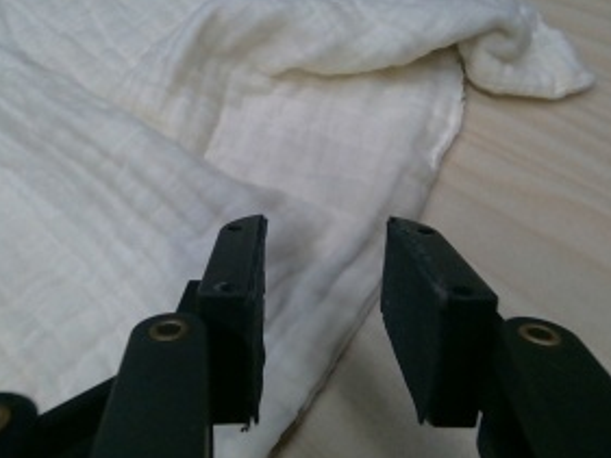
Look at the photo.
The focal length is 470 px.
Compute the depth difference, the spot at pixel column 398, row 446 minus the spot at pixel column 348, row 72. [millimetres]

Approximately -60 mm.

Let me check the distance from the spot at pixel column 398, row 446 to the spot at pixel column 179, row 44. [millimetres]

Approximately 166 mm.

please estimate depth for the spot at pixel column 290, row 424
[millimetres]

Approximately 122 mm.

